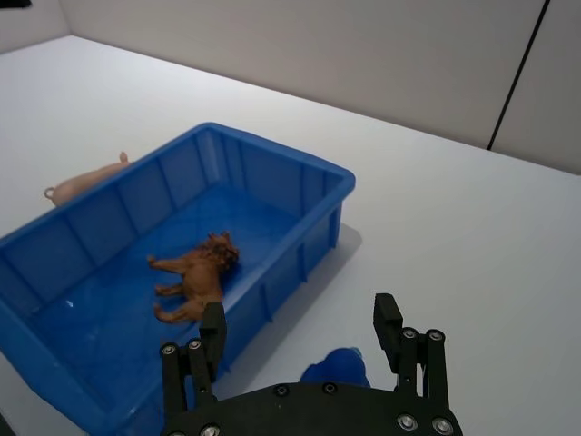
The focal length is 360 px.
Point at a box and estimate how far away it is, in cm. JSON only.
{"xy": [273, 150], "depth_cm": 33.3}
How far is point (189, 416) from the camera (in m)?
0.104
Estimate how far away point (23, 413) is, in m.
0.240
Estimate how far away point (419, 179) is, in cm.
41.1
